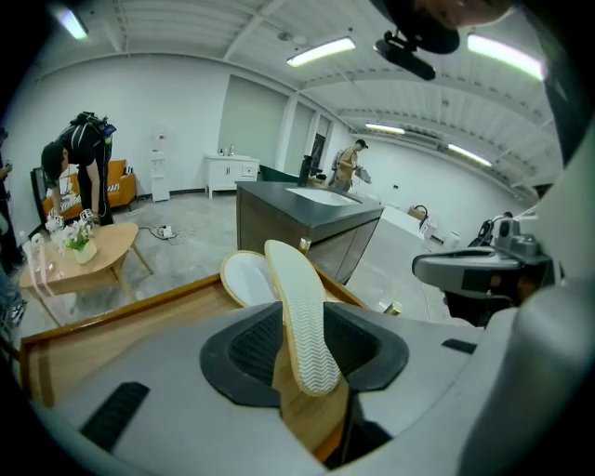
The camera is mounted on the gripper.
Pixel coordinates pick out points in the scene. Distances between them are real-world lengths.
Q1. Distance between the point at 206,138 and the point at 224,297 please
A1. Approximately 3090 mm.

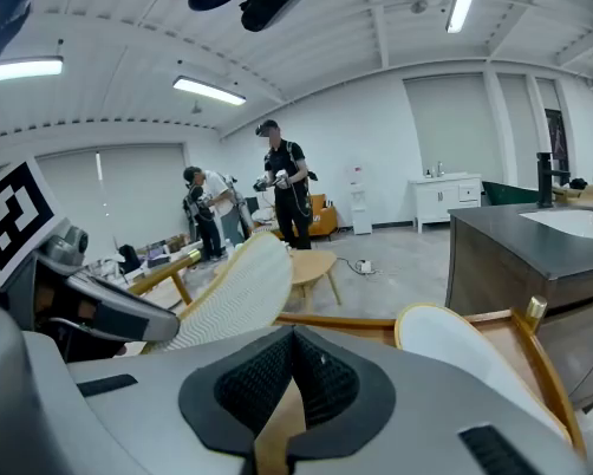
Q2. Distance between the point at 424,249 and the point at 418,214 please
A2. Approximately 719 mm.

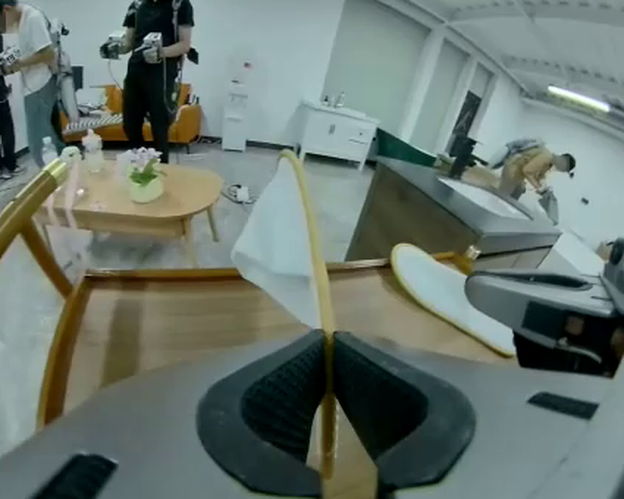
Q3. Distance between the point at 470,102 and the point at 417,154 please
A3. Approximately 2054 mm.

